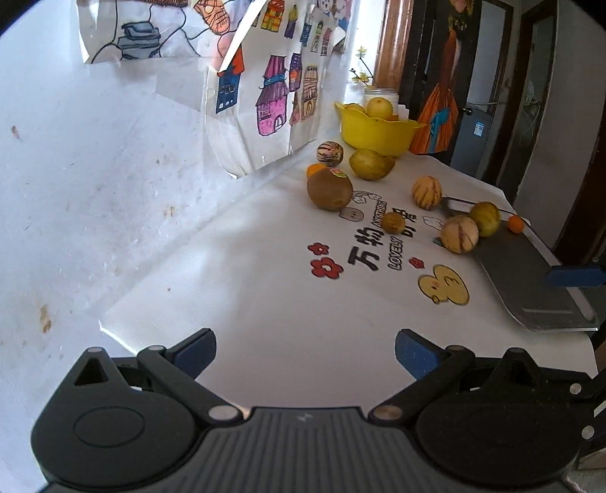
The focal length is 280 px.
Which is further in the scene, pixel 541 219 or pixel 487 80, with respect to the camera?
pixel 487 80

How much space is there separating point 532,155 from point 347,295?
1.850 metres

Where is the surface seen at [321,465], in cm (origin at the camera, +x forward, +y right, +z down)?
(4.1, 0.3, 3.6)

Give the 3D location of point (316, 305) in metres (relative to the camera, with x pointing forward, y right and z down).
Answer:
(0.223, 0.009, 0.034)

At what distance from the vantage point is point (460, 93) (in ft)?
3.723

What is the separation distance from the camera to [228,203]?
32.3 centimetres

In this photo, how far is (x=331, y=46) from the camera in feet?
1.428

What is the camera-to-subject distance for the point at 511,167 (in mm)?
1880

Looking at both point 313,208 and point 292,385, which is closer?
point 292,385

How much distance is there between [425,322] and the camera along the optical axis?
221 mm

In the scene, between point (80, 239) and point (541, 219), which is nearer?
point (80, 239)

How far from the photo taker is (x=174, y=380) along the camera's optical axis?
0.073 m

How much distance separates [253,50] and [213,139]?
0.116 m

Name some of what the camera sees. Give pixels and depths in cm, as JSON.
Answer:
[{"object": "small brown fruit", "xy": [393, 223], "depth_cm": 31.8}, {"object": "yellow bowl", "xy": [375, 133], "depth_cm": 54.5}, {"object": "grey tray", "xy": [530, 277], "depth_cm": 30.0}, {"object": "yellow-green fruit", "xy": [486, 219], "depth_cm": 34.0}, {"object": "yellow-green mango", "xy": [371, 164], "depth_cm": 44.1}, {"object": "white printed cloth", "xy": [288, 303], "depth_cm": 22.0}]

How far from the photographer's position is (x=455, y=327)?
0.721ft

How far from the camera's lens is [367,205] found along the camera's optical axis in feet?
1.279

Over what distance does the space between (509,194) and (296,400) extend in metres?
2.636

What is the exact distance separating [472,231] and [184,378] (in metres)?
0.333
